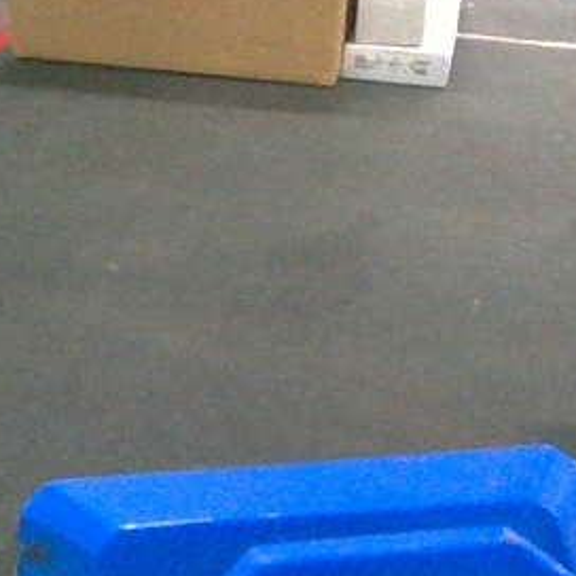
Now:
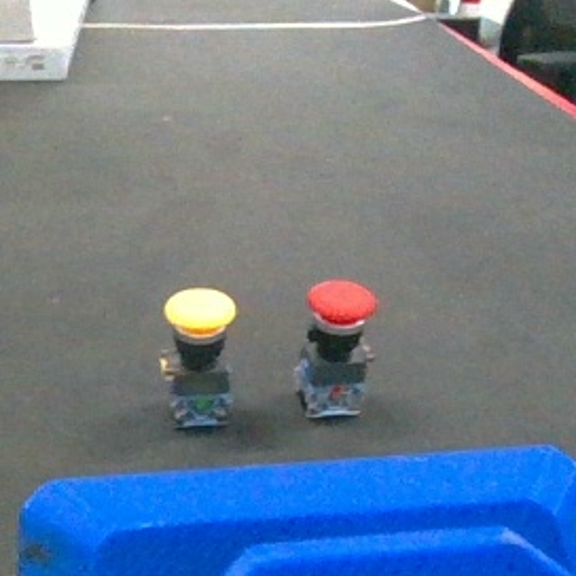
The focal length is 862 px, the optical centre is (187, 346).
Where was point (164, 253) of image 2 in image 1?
out of view
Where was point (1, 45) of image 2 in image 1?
[387, 47]
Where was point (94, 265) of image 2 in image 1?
[507, 273]
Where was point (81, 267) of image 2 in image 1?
[494, 273]
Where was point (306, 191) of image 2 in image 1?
out of view
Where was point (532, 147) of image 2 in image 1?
out of view
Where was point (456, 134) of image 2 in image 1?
out of view
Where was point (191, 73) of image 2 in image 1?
out of view
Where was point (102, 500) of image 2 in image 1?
on the gripper
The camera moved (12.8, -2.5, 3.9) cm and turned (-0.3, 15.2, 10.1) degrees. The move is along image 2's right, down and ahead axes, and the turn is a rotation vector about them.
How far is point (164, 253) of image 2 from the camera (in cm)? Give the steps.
In image 1: out of view, so can't triangulate
Depth ≈ 71.3 cm
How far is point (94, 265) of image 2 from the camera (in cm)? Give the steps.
In image 1: (507, 273)
Lens distortion: small
Without the rotation = (507, 273) rotated by (0.3, -15.2, -10.1) degrees = (249, 240)
Shift in x = 249 − 94 = 155 px
Pixels from centre = 249 − 187 = 62 px
Depth = (focal length × move right − pixels from centre × move ahead) ÷ shift = (862 × 12.8 − 62 × 3.9) ÷ 155 = (11033.6 − 241.8) ÷ 155 = 10791.8 ÷ 155 = 69.6 cm
